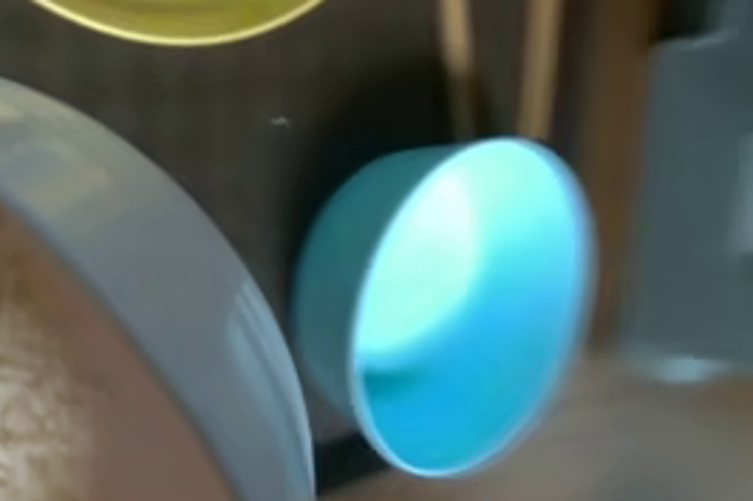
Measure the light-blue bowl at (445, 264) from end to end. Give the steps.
Real size ≈ 11.9 cm
Endpoints: (443, 148), (443, 474)
Size in pixels = 474 - 148 = 326 px
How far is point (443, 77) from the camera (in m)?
0.36
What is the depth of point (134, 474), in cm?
11.6
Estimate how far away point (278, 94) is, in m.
0.31
